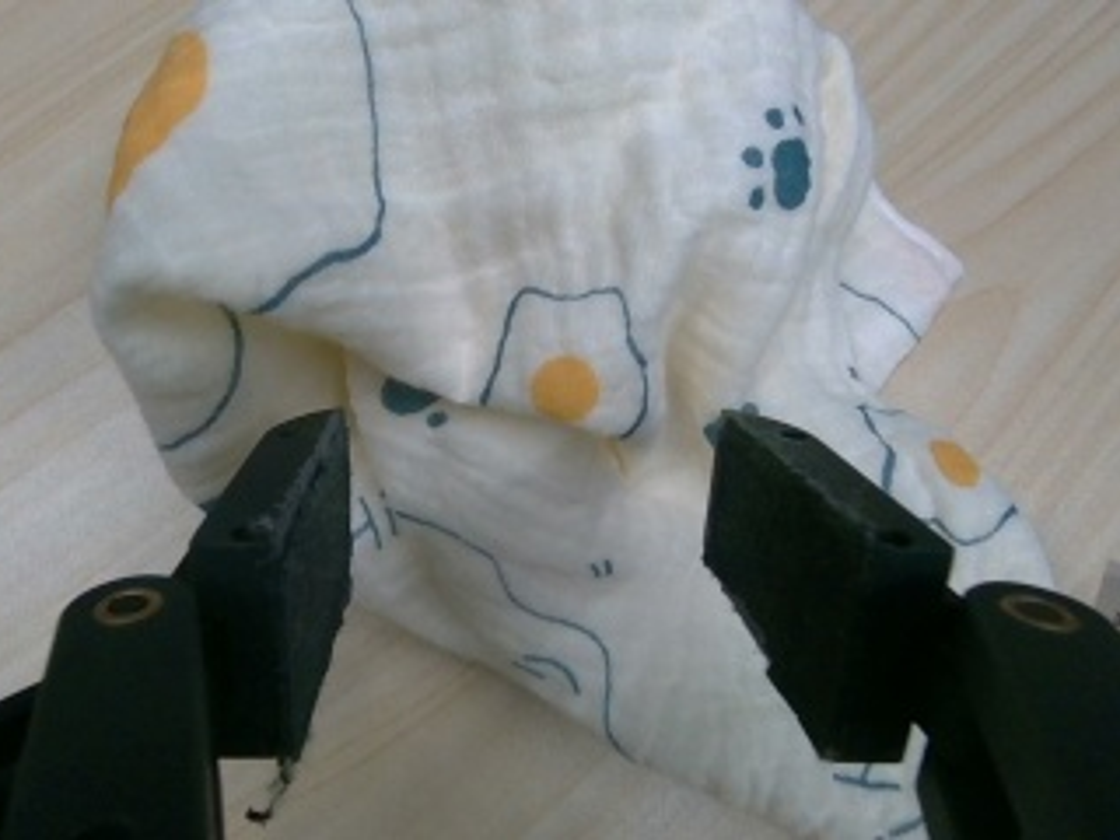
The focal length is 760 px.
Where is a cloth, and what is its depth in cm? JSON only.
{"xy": [512, 225], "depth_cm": 10.8}
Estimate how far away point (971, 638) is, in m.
0.064
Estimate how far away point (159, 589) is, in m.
0.067
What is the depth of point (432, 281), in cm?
10.8
